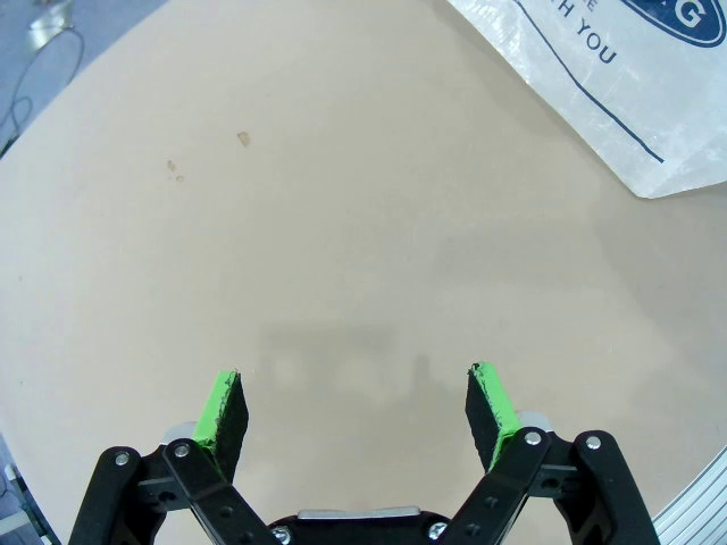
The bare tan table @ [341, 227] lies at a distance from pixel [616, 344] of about twenty centimetres.
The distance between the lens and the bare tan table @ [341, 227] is twenty-six centimetres.
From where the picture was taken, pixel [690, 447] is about twenty-two centimetres away.
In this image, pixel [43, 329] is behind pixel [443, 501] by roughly four centimetres.
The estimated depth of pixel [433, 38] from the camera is twenty-six centimetres.
